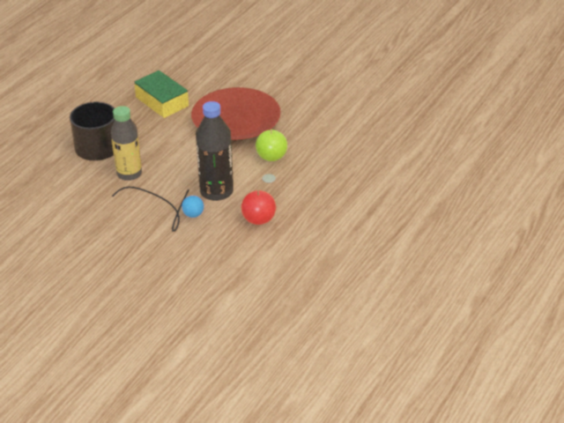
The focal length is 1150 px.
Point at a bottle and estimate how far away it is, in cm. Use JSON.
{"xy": [125, 145], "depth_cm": 211.2}
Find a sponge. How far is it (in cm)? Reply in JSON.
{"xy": [161, 93], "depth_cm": 230.9}
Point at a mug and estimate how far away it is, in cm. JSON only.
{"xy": [92, 130], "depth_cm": 216.6}
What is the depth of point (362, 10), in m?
2.626
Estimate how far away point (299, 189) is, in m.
2.140
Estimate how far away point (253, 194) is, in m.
2.042
